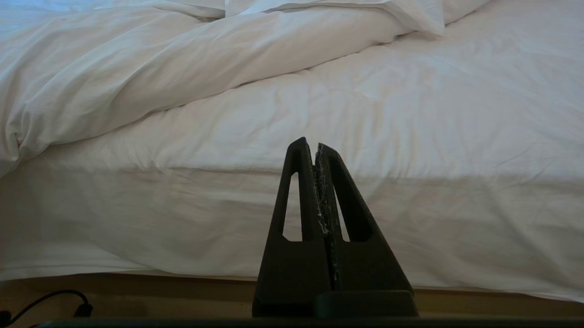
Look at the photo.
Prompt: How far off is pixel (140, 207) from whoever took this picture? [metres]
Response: The distance between the lens and pixel (140, 207) is 0.414 m.

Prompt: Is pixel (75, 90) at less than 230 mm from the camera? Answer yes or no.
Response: no

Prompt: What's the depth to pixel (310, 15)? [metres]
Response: Pixel (310, 15) is at a depth of 0.477 m.

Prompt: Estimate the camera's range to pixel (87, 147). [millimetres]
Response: Seen from the camera, pixel (87, 147) lies at a depth of 375 mm.

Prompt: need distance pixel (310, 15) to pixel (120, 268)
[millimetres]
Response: The segment joining pixel (310, 15) and pixel (120, 268) has a length of 528 mm.

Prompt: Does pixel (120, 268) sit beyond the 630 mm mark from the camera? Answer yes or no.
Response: no

